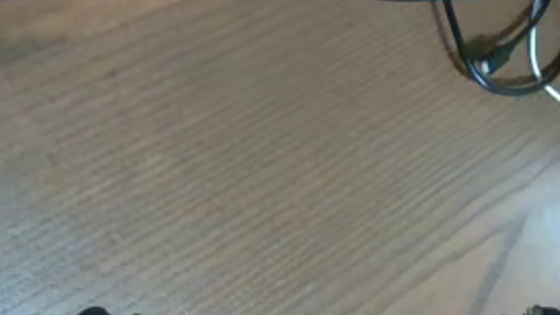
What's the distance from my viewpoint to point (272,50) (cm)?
29.2 centimetres from the camera.
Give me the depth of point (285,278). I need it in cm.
Looks like 28.9 centimetres.
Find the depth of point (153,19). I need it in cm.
Roughly 26.2 centimetres from the viewpoint.
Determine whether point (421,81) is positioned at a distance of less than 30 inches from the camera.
Yes.
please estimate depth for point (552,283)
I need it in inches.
Looks like 15.4 inches.
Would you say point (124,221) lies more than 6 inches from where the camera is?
Yes.
